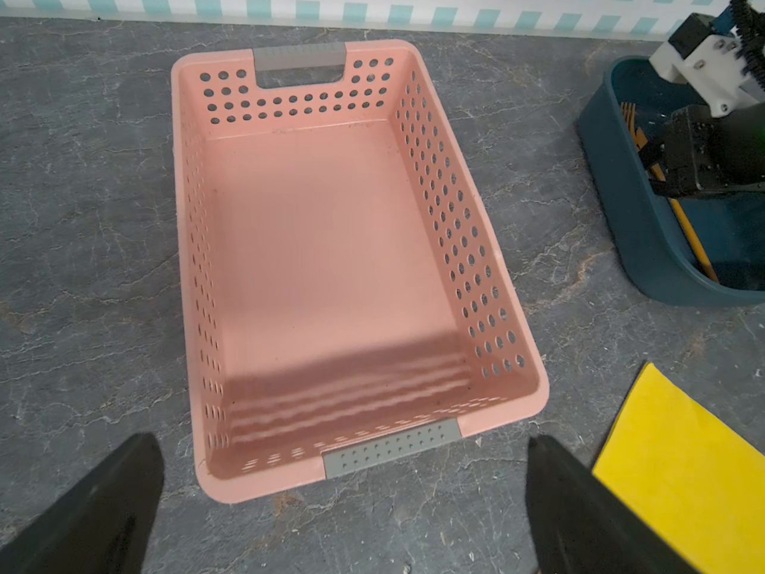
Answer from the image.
- forward gap from the gripper tips along the gripper's axis to the pink basket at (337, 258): 24 cm
